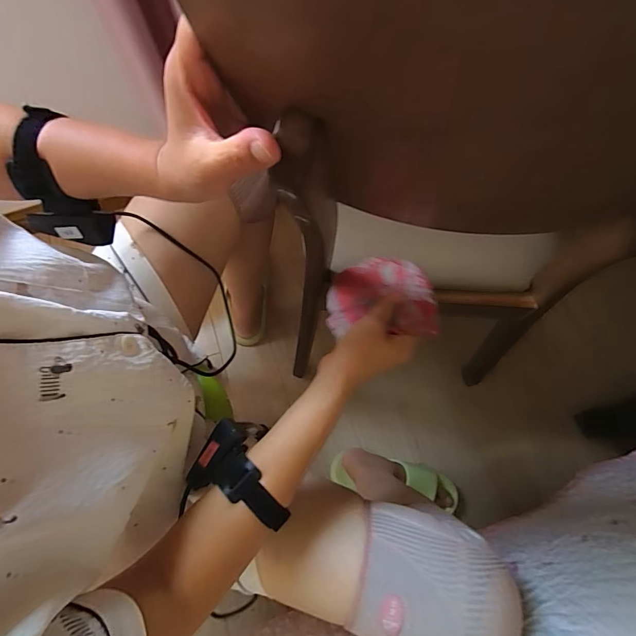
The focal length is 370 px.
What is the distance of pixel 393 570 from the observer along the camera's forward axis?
13.64 inches

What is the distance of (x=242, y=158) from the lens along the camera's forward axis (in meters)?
0.21

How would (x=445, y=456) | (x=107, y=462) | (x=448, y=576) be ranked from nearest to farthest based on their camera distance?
(x=107, y=462), (x=448, y=576), (x=445, y=456)

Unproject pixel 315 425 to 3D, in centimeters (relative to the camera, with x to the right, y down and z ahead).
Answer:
(-0.2, 10.3, 35.6)

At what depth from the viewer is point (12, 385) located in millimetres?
219

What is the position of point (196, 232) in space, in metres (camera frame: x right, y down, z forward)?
(-0.179, -0.125, 0.549)

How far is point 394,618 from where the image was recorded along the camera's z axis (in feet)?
1.08

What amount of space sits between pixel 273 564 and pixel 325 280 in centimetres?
34.9

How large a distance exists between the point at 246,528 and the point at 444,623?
18.6 cm

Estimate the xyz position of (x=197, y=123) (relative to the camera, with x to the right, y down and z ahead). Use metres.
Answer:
(-0.073, -0.118, 0.227)

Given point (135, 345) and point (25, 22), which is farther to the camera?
point (25, 22)

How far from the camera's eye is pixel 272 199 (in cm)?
60.2

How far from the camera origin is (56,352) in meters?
0.24

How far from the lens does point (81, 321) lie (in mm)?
258

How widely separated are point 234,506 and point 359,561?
0.443 feet

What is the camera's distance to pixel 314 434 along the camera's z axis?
35.4cm

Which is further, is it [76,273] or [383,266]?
[383,266]

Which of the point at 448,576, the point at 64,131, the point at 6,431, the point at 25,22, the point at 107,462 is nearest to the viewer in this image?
the point at 6,431

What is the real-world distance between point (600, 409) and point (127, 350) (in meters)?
0.93

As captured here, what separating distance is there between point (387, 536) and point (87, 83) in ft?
2.42

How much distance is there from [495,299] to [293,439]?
351 mm

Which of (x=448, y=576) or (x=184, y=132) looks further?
(x=448, y=576)

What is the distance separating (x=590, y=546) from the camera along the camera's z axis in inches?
17.42
